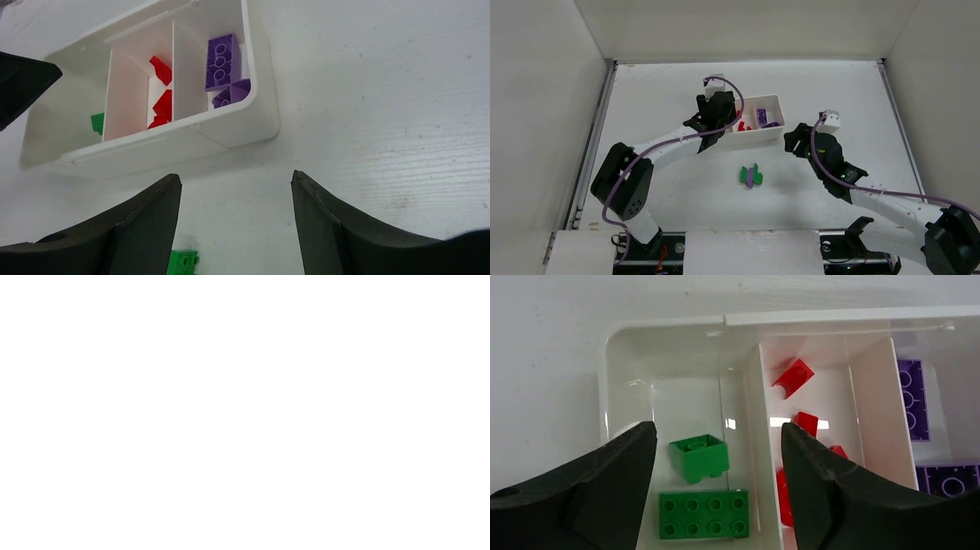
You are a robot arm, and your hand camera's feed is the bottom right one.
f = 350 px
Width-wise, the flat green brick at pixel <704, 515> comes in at 32 mm.
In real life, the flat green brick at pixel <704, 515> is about 61 mm long.
